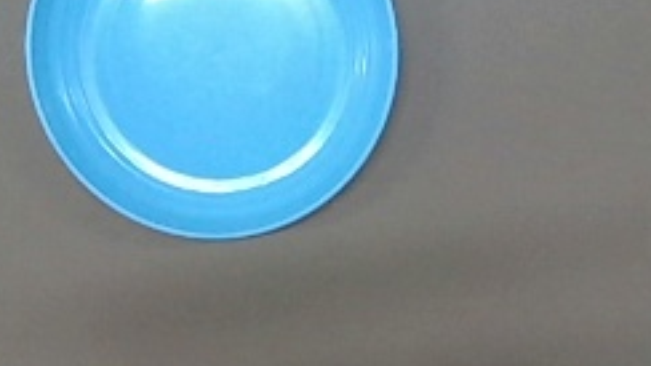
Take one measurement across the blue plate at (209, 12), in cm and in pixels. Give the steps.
True size ~ 19.6 cm
Edges: (28, 50), (396, 50)
Size in pixels = 396 - 28 = 368 px
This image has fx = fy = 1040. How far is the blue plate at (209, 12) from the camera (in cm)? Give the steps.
Depth = focal length * true size / size in pixels = 1040 * 19.6 / 368 = 55.4 cm
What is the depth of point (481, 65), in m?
0.57
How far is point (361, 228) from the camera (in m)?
0.59
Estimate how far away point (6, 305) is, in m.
0.60
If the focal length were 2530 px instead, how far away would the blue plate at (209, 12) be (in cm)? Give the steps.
Depth = focal length * true size / size in pixels = 2530 * 19.6 / 368 = 134.8 cm
